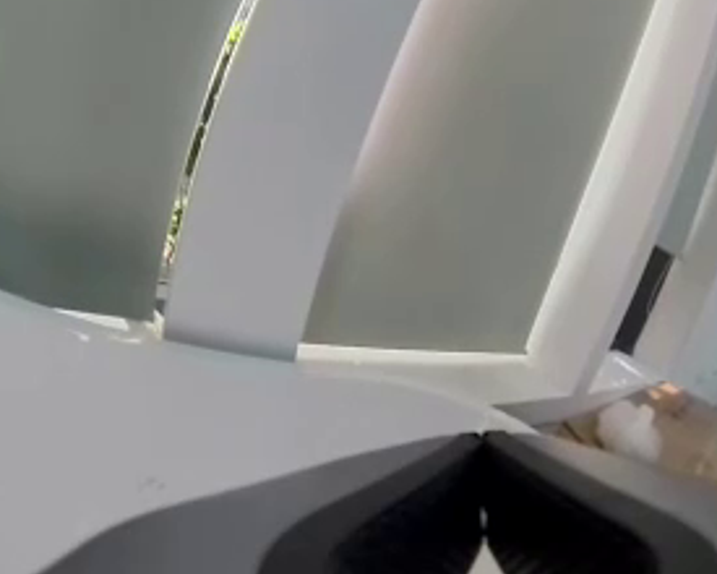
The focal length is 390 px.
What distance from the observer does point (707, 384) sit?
173.1 centimetres

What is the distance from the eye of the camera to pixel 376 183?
74.2 centimetres

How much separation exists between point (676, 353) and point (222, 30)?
1881 mm

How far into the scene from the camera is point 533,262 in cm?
99.7

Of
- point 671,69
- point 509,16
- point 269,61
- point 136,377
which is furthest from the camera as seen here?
point 671,69

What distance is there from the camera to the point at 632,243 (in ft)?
2.822

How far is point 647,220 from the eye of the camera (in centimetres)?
82.6

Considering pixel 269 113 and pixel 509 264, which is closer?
pixel 269 113

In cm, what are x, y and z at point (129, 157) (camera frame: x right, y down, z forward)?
(-35.1, -18.2, 56.4)

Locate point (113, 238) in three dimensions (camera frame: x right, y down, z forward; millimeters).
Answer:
(-388, -68, 604)

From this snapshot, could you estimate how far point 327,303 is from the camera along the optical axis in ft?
2.667

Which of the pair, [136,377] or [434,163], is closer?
[136,377]

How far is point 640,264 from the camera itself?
88.3cm

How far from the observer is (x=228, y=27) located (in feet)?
1.734

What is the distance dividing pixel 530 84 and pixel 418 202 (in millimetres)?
385

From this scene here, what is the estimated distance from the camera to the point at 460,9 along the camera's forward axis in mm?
635

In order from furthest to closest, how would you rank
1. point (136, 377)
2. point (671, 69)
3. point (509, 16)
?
point (671, 69), point (509, 16), point (136, 377)

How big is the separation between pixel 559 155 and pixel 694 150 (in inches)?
34.26

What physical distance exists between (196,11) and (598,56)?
925mm

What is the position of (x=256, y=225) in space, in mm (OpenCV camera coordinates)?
(-140, -81, 545)

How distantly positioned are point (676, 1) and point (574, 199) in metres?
0.718

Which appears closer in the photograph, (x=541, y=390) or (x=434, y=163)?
(x=434, y=163)

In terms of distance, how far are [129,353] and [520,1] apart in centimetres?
94.9
